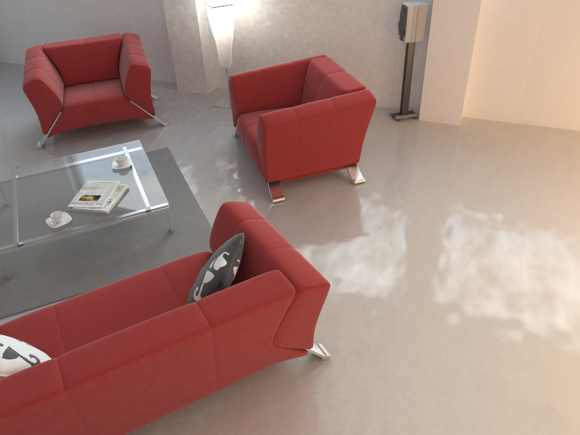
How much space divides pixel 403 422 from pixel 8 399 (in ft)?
5.82

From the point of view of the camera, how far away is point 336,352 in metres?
2.94

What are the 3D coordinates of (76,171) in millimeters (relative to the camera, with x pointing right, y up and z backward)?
(-1692, 360, -4087)

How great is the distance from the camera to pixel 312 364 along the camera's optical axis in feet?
9.45

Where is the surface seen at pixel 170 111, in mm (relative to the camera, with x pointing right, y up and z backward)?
(-1294, 1148, -5614)

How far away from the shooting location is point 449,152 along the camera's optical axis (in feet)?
15.4

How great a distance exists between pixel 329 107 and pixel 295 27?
180 cm

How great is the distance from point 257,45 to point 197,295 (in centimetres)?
382

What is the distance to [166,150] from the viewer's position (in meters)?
4.89

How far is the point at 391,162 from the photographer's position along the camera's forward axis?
4.60 meters

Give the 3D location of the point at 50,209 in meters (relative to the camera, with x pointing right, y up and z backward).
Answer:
(-1.71, 0.06, -3.68)

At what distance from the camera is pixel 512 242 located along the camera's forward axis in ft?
12.0

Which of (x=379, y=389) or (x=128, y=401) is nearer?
(x=128, y=401)

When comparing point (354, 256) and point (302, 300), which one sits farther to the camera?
point (354, 256)

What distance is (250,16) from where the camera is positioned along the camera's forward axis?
5.44 meters

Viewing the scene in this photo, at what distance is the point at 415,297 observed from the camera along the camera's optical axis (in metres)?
3.26

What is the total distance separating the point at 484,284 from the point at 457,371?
29.3 inches

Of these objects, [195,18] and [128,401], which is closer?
[128,401]

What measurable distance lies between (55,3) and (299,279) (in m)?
5.60

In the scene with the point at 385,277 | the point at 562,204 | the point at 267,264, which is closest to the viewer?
the point at 267,264

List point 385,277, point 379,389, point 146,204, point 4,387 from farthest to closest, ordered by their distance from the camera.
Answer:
1. point 146,204
2. point 385,277
3. point 379,389
4. point 4,387

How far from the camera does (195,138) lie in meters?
5.09

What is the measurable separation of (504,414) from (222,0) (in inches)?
168
